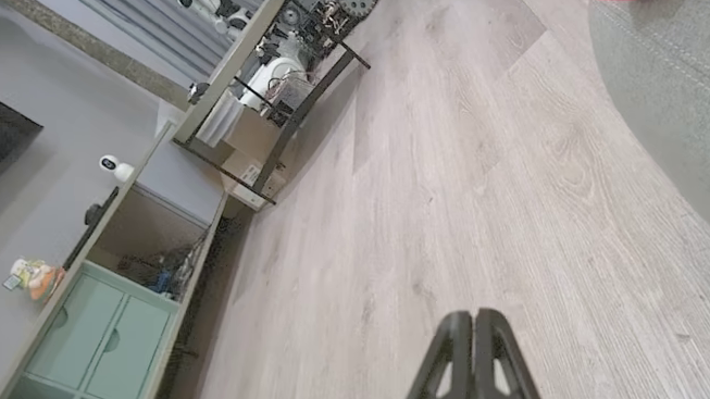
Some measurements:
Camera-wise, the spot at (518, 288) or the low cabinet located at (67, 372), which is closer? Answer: The spot at (518, 288), by the look of it.
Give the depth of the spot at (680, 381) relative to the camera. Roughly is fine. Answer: About 52 centimetres from the camera.
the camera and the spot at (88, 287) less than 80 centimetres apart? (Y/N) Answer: N
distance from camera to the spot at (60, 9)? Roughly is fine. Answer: About 350 centimetres.
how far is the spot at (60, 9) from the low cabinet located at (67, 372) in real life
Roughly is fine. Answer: Roughly 254 centimetres in a straight line.
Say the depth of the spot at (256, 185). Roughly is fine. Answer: About 251 centimetres.
